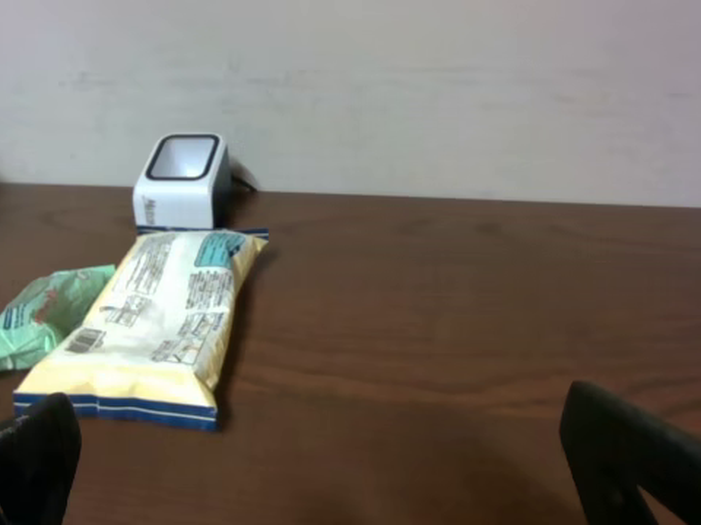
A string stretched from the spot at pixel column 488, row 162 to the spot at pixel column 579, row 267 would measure 173 mm.
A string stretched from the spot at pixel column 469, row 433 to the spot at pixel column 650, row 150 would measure 425 mm.
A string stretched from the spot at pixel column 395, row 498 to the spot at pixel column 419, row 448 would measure 36 mm.
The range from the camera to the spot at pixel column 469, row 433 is 295 mm.
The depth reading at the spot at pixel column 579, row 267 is 459 mm.
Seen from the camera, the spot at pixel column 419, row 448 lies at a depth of 285 mm.
